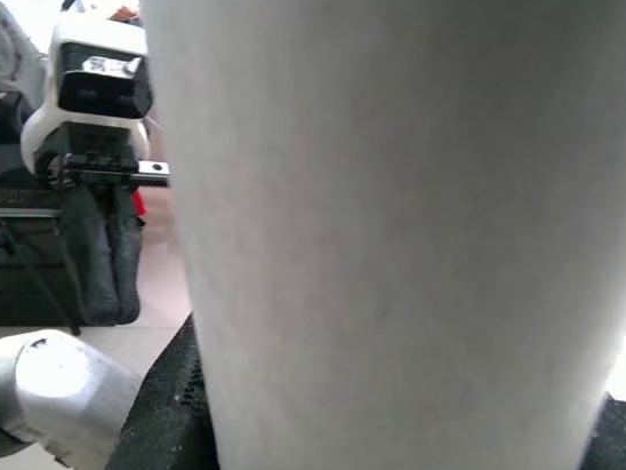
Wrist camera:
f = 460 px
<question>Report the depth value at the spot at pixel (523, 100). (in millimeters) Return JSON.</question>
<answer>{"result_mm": 38}</answer>
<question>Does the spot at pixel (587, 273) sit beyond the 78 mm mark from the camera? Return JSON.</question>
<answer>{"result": false}</answer>
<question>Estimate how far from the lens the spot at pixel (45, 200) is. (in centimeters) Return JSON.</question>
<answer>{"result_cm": 24.2}</answer>
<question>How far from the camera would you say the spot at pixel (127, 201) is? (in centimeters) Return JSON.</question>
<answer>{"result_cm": 21.9}</answer>
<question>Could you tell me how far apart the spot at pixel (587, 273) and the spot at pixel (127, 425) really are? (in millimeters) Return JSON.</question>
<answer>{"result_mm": 59}</answer>
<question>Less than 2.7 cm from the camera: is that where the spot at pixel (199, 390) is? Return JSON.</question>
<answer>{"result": false}</answer>
